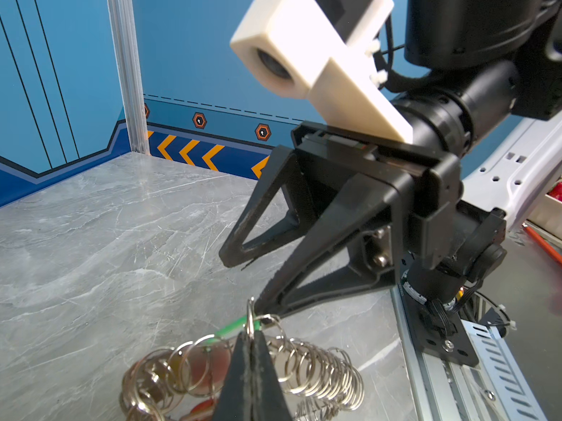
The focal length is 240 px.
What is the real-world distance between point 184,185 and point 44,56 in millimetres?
380

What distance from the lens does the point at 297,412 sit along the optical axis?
0.770ft

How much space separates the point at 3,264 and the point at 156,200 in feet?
0.829

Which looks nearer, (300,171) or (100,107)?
(300,171)

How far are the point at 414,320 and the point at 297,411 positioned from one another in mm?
207

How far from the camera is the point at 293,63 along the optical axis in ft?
0.295

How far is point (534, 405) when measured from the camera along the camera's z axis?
1.003ft

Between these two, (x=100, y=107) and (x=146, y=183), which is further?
(x=100, y=107)

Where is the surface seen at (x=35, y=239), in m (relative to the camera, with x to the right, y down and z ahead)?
(-0.406, 0.045, 0.349)

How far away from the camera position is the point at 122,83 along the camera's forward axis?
644 millimetres

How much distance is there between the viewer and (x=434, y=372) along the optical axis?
0.312 meters

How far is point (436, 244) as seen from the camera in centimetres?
13.3

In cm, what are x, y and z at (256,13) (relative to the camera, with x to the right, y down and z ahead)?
(-1.0, -6.9, 8.9)

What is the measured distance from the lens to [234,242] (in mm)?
147

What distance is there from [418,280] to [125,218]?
1.652 feet

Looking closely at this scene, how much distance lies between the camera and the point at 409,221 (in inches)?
5.01

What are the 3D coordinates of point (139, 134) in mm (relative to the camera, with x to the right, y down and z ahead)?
(-457, -230, 718)

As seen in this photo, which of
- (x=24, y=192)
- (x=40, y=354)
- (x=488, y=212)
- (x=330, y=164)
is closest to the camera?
(x=330, y=164)

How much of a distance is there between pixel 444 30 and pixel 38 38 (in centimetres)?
69.5

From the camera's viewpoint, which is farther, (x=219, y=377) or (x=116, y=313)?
(x=116, y=313)

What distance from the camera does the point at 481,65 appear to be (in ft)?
0.523

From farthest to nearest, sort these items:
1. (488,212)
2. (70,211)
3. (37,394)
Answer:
(70,211) → (488,212) → (37,394)

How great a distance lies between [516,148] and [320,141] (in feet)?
1.016
